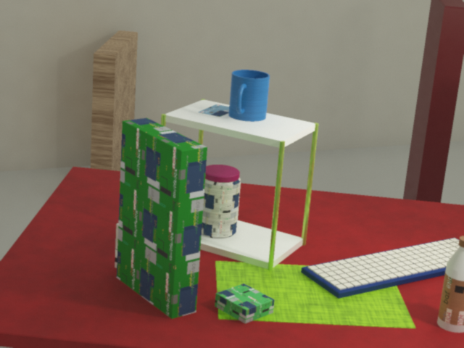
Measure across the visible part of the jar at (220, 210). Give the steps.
Real size ~ 16.1 cm
Opposite edges: (218, 237), (224, 164)
Size in the image = sqrt((224 - 218)**2 + (237 - 164)**2) = 73 px
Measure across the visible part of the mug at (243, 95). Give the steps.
Real size ~ 7.8 cm
Opposite edges: (230, 94), (267, 97)
Size in the image = sqrt((267 - 230)**2 + (97 - 94)**2) = 37 px
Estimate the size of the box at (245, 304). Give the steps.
Real size ~ 9.6 cm
Opposite edges: (221, 291), (266, 315)
Size in the image = sqrt((266 - 221)**2 + (315 - 291)**2) = 51 px
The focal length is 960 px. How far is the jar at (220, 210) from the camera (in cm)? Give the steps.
Distance = focal length * real size / size in the image = 960 * 16.1 / 73 = 211.7 cm
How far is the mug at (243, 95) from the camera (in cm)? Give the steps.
Distance = focal length * real size / size in the image = 960 * 7.8 / 37 = 202.4 cm
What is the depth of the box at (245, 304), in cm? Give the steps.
Distance = focal length * real size / size in the image = 960 * 9.6 / 51 = 180.7 cm
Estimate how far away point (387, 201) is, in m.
2.454
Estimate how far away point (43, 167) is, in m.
4.433
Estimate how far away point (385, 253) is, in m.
2.087
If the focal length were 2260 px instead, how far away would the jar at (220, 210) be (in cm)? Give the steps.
Distance = focal length * real size / size in the image = 2260 * 16.1 / 73 = 498.4 cm
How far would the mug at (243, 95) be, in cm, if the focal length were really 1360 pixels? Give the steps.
Distance = focal length * real size / size in the image = 1360 * 7.8 / 37 = 286.7 cm
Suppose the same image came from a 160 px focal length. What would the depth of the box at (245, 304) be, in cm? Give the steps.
Distance = focal length * real size / size in the image = 160 * 9.6 / 51 = 30.1 cm
